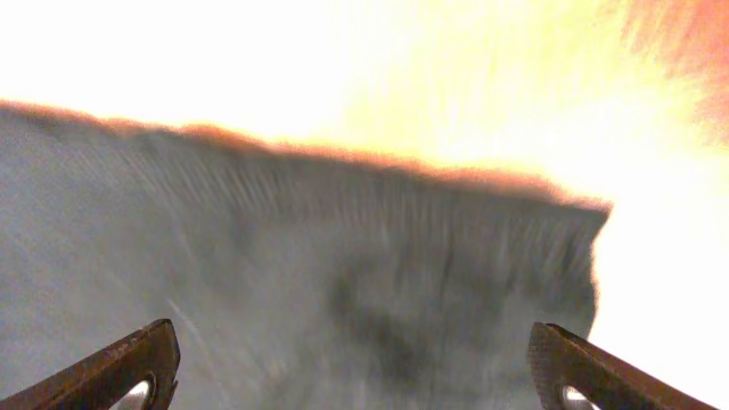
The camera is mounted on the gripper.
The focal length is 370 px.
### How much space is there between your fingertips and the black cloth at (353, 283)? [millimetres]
40 mm.

